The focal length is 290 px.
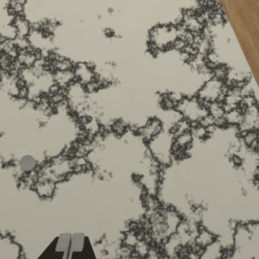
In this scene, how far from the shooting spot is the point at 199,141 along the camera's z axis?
424 millimetres

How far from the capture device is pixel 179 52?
0.430m

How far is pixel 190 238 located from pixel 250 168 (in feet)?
0.425

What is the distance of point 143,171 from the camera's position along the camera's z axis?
1.341 feet

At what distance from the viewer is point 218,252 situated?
417mm

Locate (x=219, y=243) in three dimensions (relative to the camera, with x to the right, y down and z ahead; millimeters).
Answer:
(123, 158, 418)

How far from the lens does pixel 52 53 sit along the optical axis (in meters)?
0.401

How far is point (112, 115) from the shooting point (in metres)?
0.408

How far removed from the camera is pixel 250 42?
4.199ft

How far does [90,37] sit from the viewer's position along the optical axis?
0.411 metres

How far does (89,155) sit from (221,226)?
207 mm

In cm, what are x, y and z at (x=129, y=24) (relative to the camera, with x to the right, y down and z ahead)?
(0.0, -15.2, 42.1)

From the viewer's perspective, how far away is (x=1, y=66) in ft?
1.272

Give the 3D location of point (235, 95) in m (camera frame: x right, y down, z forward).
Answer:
(0.150, -0.049, 0.438)
